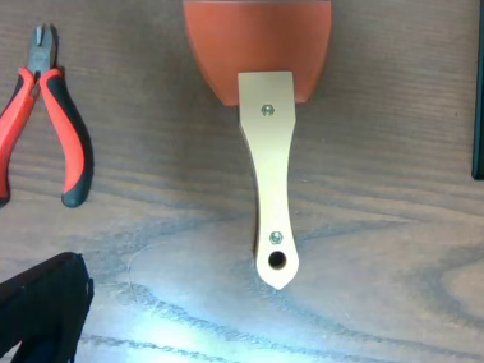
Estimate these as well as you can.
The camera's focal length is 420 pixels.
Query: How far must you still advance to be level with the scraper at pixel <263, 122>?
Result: 15.7 centimetres
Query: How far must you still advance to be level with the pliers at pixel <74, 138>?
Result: 14.0 centimetres
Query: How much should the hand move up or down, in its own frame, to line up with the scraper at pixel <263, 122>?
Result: 3.1 centimetres down
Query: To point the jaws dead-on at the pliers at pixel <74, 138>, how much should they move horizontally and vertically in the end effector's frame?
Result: 12.4 centimetres left; 3.4 centimetres down
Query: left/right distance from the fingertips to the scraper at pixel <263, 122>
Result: 1.7 centimetres left
